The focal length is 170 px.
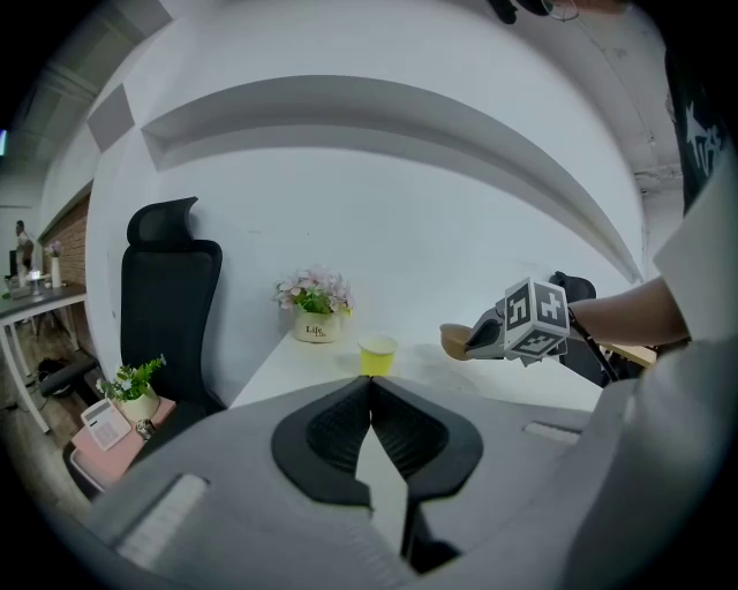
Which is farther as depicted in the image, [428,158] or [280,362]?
[428,158]

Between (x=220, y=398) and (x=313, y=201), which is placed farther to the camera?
(x=220, y=398)

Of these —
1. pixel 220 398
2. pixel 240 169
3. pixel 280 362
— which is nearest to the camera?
pixel 280 362

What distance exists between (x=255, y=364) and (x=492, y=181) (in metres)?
1.12

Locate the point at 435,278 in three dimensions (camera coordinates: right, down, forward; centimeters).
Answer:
(22.0, -4.9, 55.5)

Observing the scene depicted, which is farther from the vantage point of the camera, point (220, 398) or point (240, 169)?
point (220, 398)

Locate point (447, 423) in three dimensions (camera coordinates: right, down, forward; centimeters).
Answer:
(3.1, 5.2, 5.6)

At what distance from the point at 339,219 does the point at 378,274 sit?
0.21 meters

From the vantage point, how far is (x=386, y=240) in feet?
1.70

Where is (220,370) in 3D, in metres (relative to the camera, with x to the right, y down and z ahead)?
(-0.572, 0.300, 0.519)

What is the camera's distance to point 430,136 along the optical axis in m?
0.47

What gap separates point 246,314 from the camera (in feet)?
1.65

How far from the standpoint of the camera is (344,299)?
1.312 feet

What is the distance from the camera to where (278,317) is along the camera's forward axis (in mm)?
517

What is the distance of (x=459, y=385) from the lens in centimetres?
29.3

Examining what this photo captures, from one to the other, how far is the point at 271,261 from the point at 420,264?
1.530 ft

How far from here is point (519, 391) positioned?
26.1 centimetres

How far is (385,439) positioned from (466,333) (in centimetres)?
33.1

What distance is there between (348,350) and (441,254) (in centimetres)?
41.7

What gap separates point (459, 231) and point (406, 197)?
0.21m

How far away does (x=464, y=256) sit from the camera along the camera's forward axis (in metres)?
0.55

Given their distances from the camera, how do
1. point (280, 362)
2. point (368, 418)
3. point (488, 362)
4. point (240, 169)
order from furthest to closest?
point (240, 169), point (488, 362), point (280, 362), point (368, 418)

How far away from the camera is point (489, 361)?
1.269ft
